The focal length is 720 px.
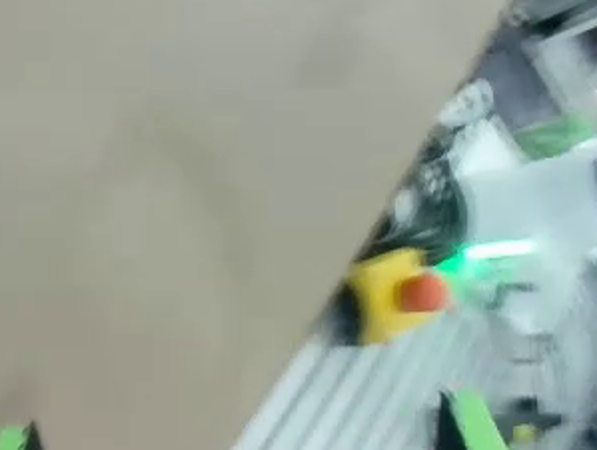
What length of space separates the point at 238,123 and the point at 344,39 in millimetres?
144

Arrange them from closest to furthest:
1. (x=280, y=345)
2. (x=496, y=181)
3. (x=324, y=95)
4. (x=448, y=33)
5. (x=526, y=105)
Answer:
1. (x=280, y=345)
2. (x=324, y=95)
3. (x=448, y=33)
4. (x=496, y=181)
5. (x=526, y=105)

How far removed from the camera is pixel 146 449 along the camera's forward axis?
0.410 meters

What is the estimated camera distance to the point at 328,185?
0.542 meters

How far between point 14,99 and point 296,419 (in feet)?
1.319

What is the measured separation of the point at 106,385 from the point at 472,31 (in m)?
0.516

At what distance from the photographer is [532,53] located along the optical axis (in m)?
2.599

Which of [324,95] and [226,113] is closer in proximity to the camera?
[226,113]

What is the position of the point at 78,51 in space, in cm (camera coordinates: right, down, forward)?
(-13.5, -10.9, 42.5)

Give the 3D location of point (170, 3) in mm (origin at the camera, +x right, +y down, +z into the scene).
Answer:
(-86, -153, 476)

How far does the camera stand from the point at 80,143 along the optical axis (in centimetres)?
41.6

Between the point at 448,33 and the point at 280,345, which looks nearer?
the point at 280,345

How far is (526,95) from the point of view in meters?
2.512

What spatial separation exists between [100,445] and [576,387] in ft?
2.580

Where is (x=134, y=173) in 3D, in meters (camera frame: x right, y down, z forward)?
(-0.101, -0.032, 0.437)

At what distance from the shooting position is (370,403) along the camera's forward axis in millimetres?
721

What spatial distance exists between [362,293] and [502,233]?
21.1cm

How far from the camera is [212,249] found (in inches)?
18.33

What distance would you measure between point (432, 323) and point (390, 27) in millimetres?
342

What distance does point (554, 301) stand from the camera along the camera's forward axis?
2.771ft

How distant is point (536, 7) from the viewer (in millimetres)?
2553

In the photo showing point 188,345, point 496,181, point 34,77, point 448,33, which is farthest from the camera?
point 496,181

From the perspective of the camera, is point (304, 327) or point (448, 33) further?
point (448, 33)
